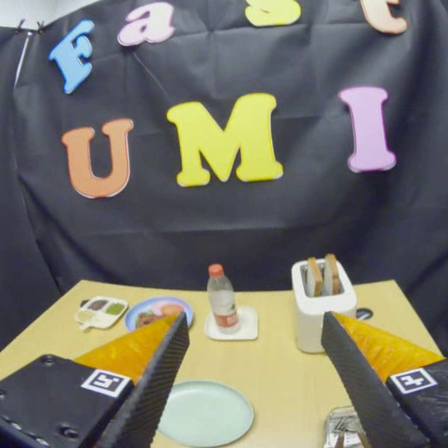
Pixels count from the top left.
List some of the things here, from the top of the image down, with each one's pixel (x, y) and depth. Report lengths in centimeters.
- yellow letter M: [247, 131], 82.4 cm
- orange letter U: [76, 141], 84.9 cm
- pink letter I: [371, 152], 79.1 cm
- bread slice: [332, 279], 52.7 cm
- plastic bottle: [220, 292], 57.3 cm
- white toaster: [309, 311], 47.2 cm

